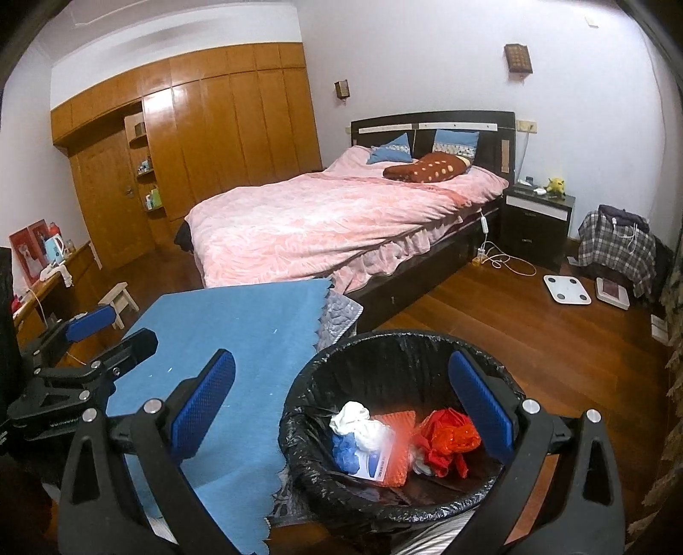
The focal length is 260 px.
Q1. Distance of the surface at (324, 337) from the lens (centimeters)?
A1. Approx. 56.7 cm.

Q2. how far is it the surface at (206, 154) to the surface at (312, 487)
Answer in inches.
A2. Approx. 133.5 in.

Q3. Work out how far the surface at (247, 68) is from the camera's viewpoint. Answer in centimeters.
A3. Approx. 239.5 cm.

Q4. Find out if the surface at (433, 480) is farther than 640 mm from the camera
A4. No.

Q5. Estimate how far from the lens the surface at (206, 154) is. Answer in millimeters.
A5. Approx. 2619 mm.

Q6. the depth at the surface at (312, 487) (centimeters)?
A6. Approx. 21.6 cm.

